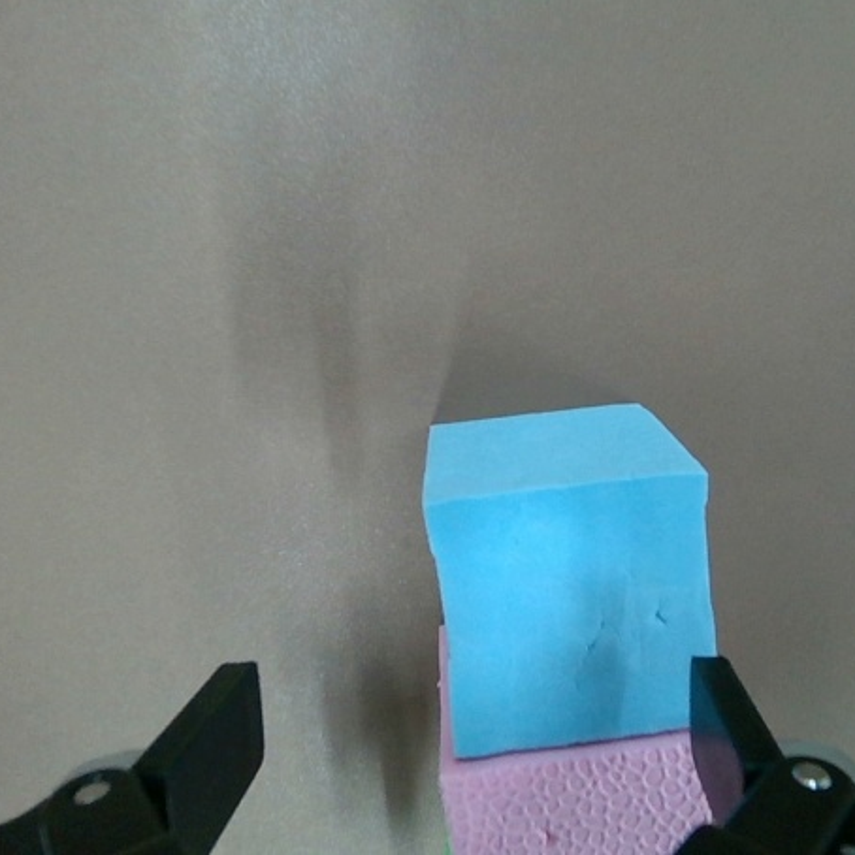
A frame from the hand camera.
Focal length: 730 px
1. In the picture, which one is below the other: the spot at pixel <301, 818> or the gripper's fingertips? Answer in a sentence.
The spot at pixel <301, 818> appears below the gripper's fingertips in the picture.
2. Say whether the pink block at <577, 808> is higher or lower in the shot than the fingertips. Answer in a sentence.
In the shot, the pink block at <577, 808> appears lower than the fingertips.
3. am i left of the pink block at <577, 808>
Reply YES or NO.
YES
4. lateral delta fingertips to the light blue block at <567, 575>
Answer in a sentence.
I need to move sideways to line up with the light blue block at <567, 575>, and the move is 1.9 centimeters right.
